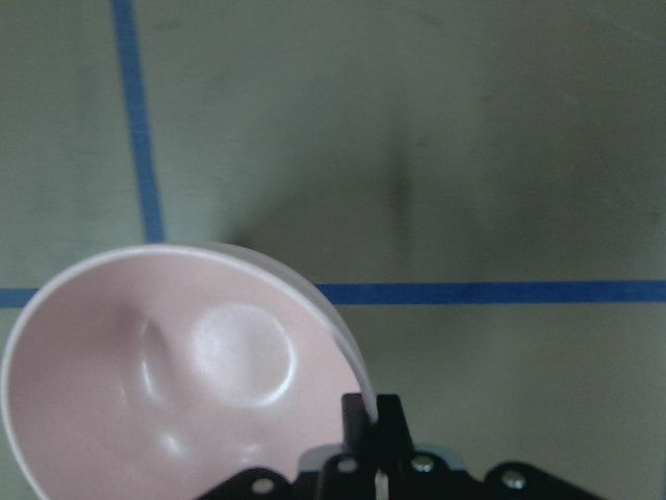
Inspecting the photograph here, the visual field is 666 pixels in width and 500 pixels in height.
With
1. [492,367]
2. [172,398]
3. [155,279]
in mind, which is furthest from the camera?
[492,367]

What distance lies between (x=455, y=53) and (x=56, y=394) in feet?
0.631

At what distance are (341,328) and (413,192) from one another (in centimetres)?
8.1

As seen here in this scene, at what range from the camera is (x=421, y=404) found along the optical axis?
22.4cm

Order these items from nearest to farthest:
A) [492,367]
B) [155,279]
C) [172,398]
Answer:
[155,279] < [172,398] < [492,367]

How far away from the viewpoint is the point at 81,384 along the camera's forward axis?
171 mm

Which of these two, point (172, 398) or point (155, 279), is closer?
point (155, 279)

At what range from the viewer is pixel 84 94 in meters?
0.210

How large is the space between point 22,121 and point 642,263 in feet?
0.907

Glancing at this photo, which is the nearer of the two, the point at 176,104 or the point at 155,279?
the point at 155,279

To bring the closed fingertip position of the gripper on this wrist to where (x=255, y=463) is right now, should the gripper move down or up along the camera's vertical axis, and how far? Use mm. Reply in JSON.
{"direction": "down", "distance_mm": 28}

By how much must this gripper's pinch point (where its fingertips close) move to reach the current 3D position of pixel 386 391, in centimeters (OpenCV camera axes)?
(1.2, 0.7, 6.4)

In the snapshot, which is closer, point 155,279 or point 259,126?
point 155,279

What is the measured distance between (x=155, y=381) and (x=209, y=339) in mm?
27

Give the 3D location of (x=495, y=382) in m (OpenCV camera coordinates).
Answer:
(0.073, 0.059, 0.218)

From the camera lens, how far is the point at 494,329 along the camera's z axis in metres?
0.213

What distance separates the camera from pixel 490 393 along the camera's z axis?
0.219m

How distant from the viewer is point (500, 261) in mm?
207

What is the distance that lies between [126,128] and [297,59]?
3.18 inches

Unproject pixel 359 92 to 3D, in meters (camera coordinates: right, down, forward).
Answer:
(0.010, -0.066, 0.199)

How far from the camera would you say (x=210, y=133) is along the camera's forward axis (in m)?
0.208

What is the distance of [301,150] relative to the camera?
8.11 inches

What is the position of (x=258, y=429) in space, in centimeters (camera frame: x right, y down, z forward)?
(-3.1, 7.3, 20.0)

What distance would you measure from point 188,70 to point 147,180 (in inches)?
2.02

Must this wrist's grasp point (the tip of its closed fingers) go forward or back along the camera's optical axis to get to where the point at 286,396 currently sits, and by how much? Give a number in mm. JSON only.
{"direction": "forward", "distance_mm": 39}

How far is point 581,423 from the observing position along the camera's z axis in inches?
8.61

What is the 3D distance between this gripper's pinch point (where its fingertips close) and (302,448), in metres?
0.043
